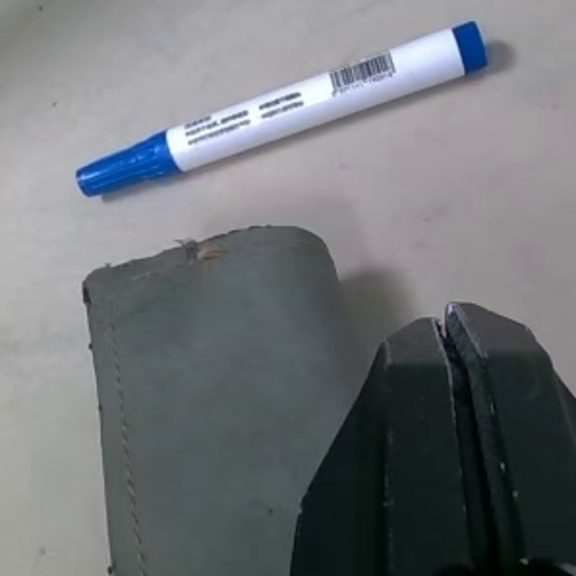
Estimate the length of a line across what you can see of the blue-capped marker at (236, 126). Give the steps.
Actual size ≈ 12.2 cm
Edge pixels: (78, 182), (481, 42)
Apparent size = √((481 - 78)² + (182 - 42)²) = 427 px
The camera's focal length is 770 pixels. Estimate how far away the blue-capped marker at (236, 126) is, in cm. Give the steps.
Distance from the camera = focal length × actual size / apparent size = 770 × 12.2 / 427 = 22.0 cm
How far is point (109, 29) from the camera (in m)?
0.28
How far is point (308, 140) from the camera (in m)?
0.22
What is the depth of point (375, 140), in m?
0.21
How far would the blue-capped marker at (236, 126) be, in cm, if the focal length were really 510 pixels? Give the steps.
Distance from the camera = focal length × actual size / apparent size = 510 × 12.2 / 427 = 14.6 cm
